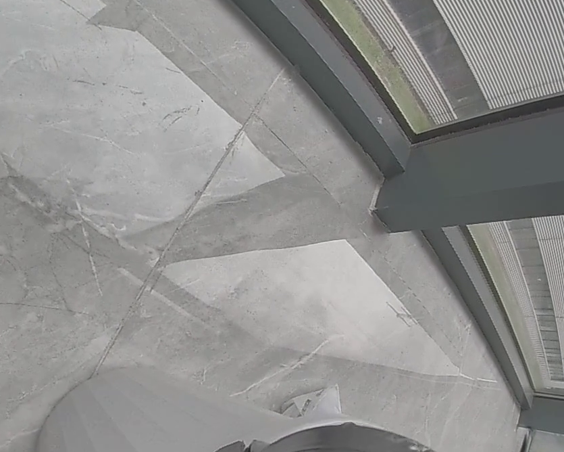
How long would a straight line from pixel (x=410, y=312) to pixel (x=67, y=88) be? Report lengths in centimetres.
approximately 64.6 centimetres
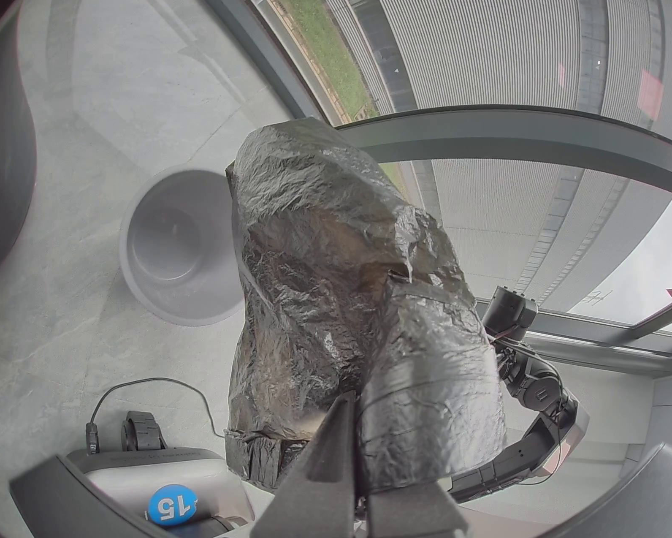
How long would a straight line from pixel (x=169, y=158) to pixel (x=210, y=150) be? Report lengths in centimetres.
approximately 10.4 centimetres
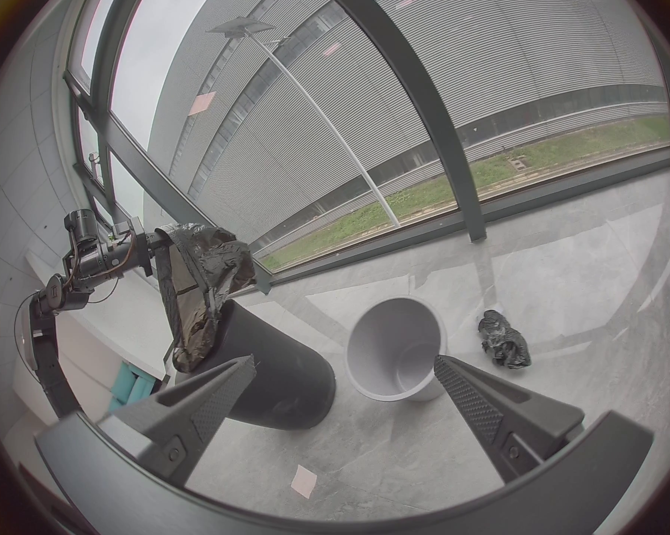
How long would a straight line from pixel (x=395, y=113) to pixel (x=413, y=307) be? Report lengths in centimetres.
approximately 60.7 centimetres
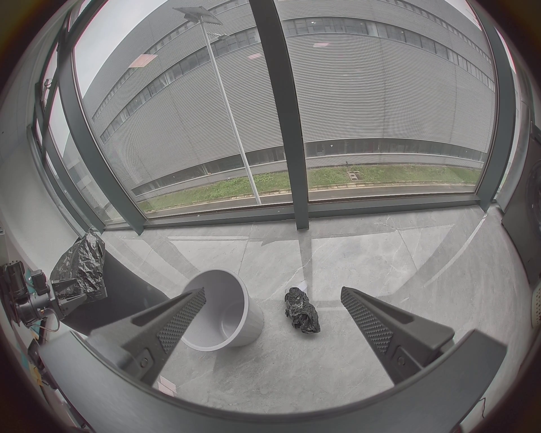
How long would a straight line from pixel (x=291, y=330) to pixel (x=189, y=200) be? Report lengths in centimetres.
approximately 95.1 centimetres
